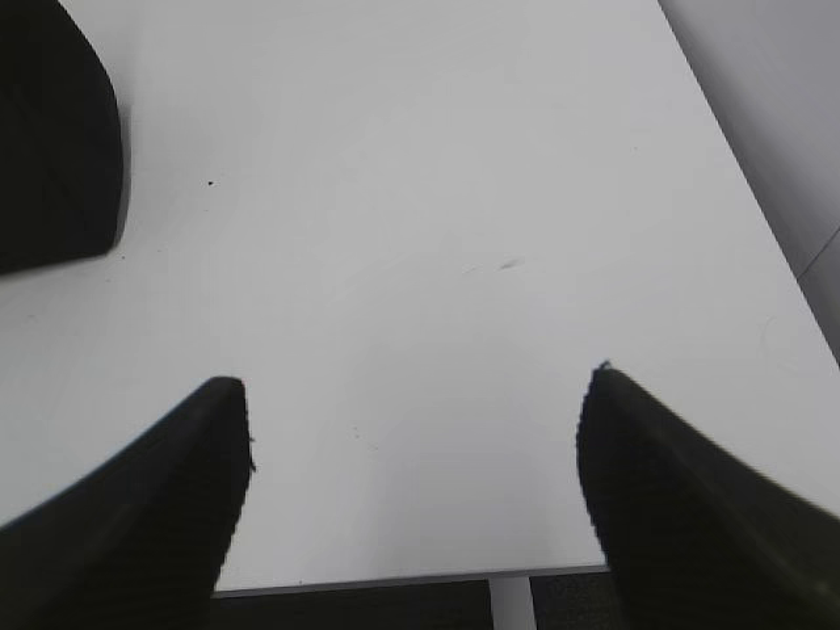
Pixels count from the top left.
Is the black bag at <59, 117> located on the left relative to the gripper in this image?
yes
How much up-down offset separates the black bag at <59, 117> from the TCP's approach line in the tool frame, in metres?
up: 0.013 m
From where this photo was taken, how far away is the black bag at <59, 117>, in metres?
0.355 m
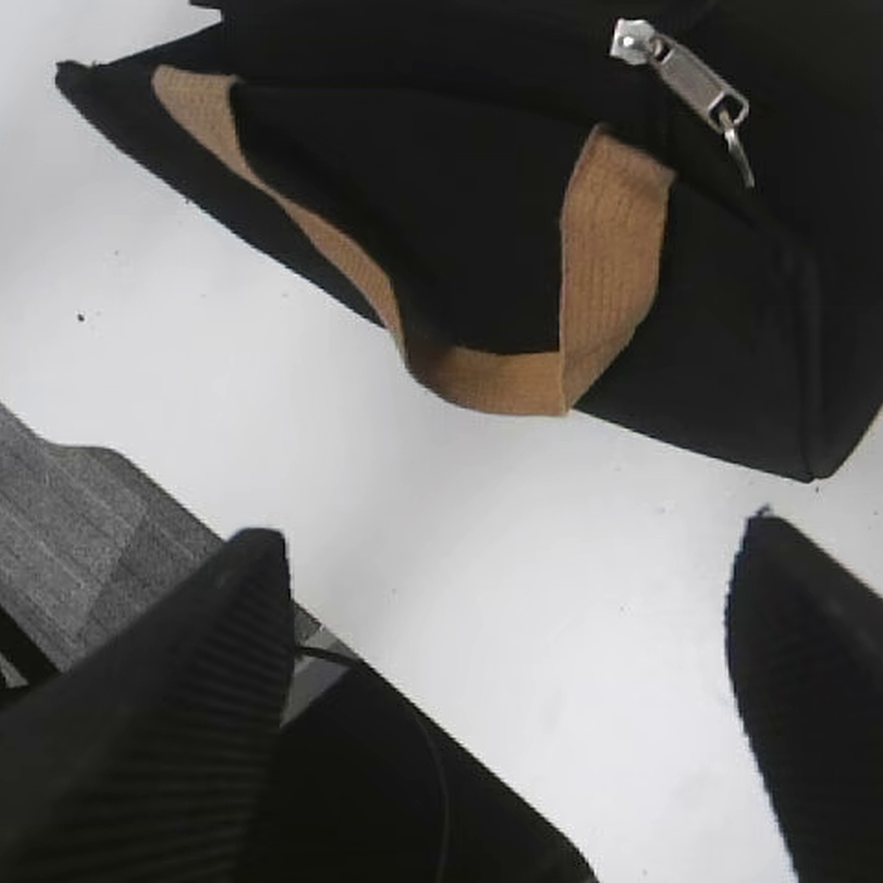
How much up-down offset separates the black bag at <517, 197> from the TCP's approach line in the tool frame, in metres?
up: 0.022 m
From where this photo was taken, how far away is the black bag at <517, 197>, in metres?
0.252 m
